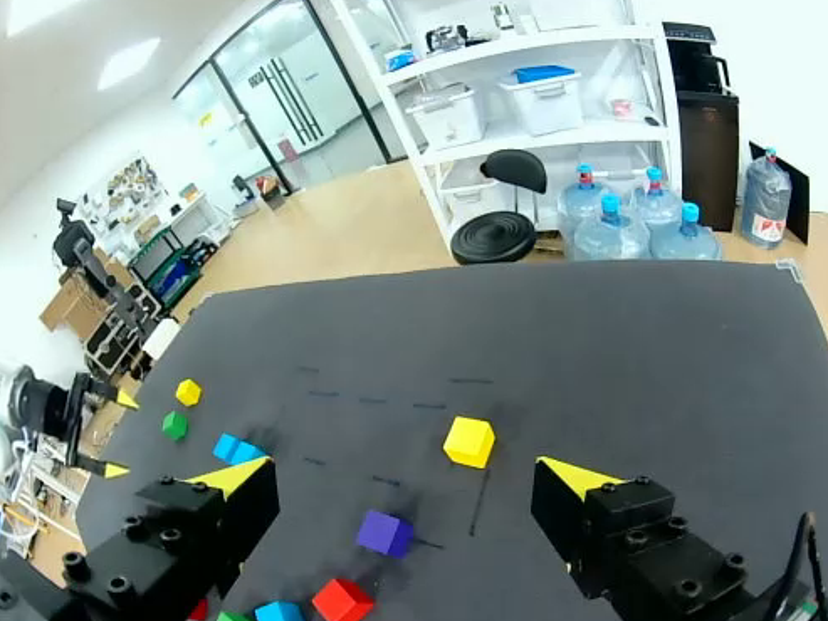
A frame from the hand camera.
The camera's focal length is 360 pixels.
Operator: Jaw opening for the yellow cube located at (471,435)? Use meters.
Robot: It's about 0.036 meters across.
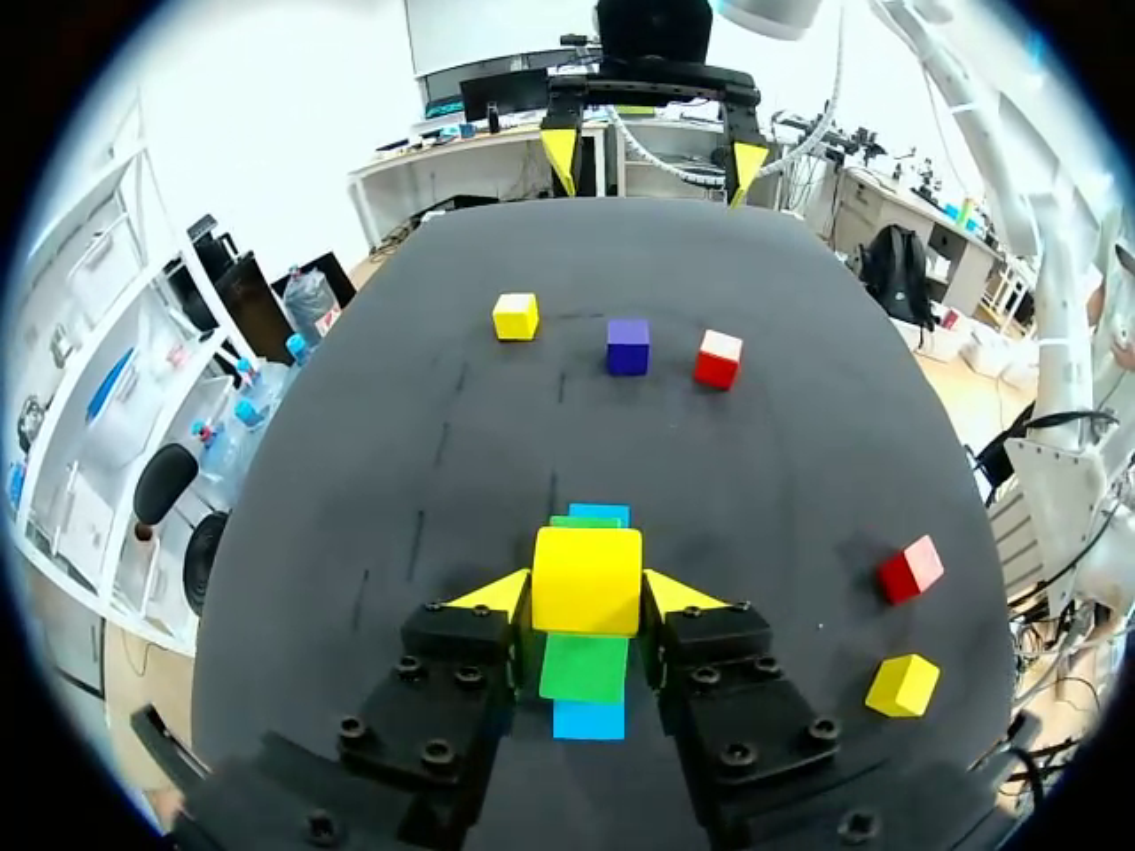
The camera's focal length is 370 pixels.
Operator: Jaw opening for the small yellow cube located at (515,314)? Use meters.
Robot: It's about 0.037 meters across.
